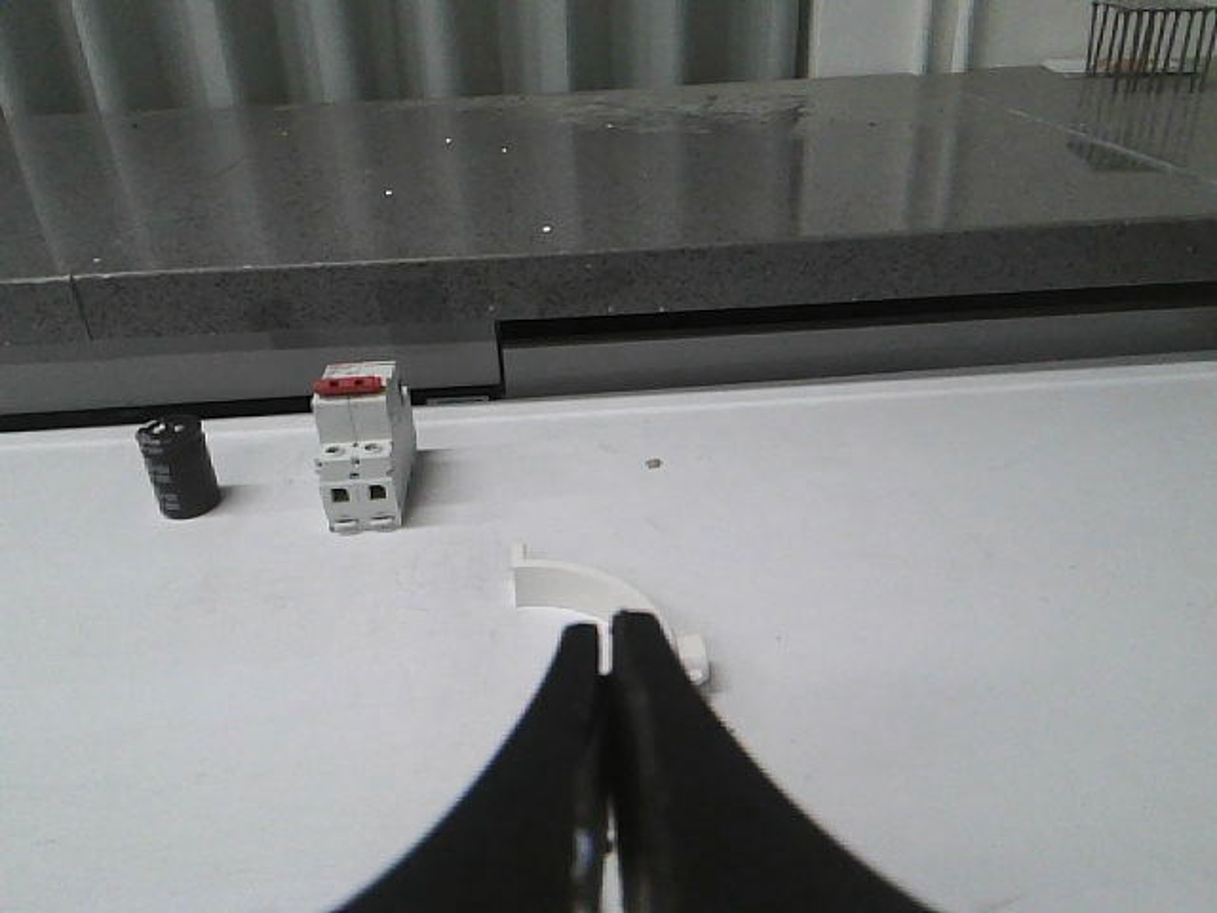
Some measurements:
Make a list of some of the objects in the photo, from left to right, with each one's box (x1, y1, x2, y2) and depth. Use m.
- black cylinder: [135, 415, 221, 519], 0.467 m
- white circuit breaker: [312, 361, 416, 533], 0.452 m
- white curved plastic handle: [512, 544, 709, 685], 0.397 m

